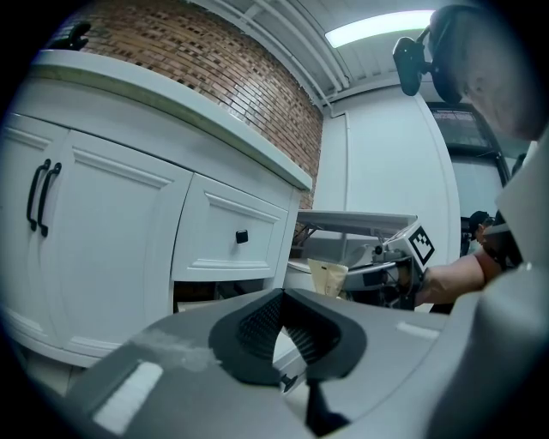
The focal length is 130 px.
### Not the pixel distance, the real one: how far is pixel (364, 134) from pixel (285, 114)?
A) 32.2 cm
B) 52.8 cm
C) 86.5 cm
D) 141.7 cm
C

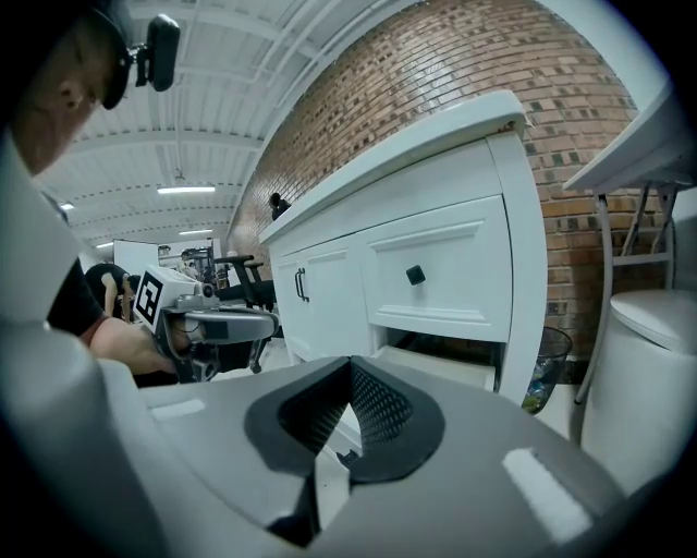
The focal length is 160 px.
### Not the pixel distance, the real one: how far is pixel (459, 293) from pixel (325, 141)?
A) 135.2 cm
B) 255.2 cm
A

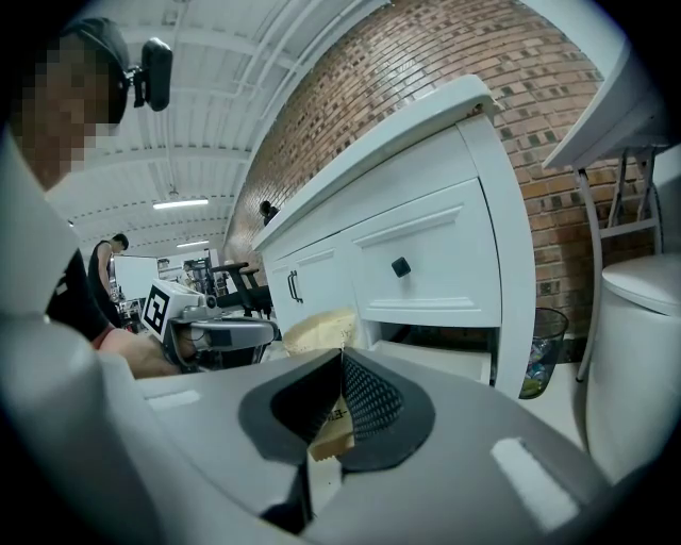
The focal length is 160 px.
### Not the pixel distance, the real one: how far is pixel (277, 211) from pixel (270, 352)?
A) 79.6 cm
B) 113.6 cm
B

